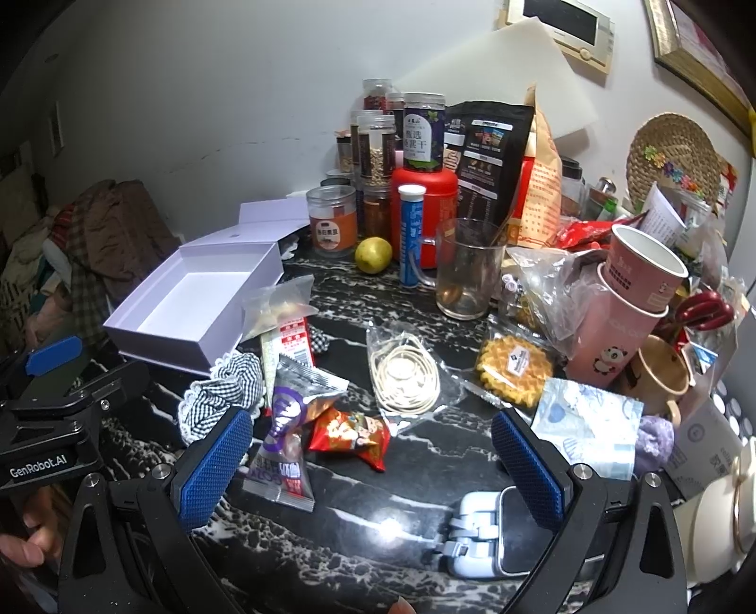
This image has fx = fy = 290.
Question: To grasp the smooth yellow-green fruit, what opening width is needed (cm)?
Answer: Roughly 5.7 cm

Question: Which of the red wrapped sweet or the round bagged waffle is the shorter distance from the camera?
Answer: The red wrapped sweet

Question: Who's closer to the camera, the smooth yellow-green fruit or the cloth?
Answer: The cloth

